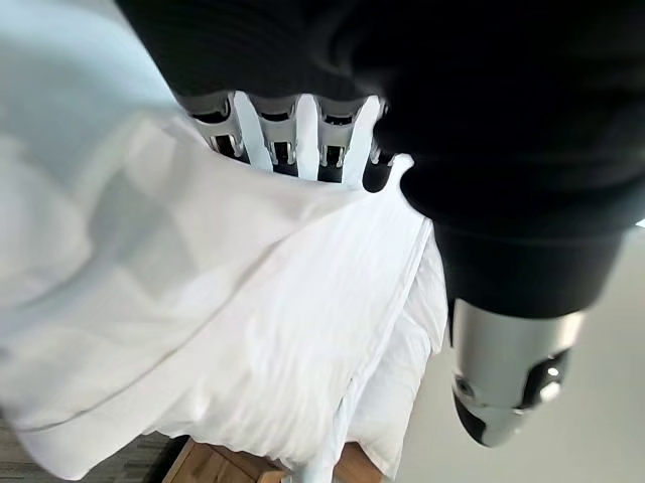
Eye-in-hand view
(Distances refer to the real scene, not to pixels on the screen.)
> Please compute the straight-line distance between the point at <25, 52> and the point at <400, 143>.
16.1 cm
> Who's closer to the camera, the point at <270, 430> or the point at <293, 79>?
The point at <293, 79>
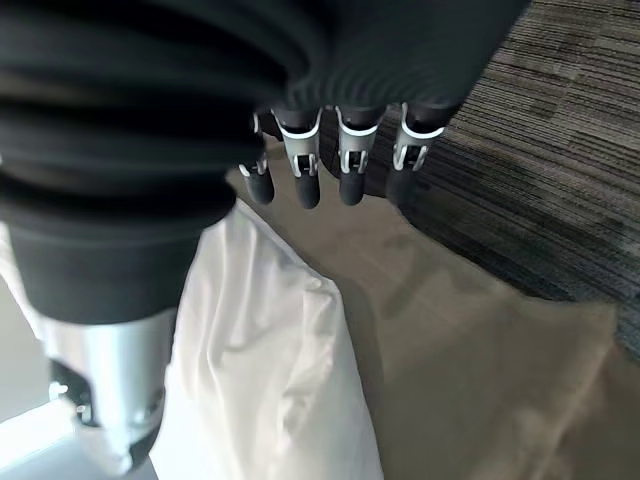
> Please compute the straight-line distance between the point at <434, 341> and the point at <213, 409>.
20.6 cm
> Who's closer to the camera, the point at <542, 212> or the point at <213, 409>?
The point at <213, 409>
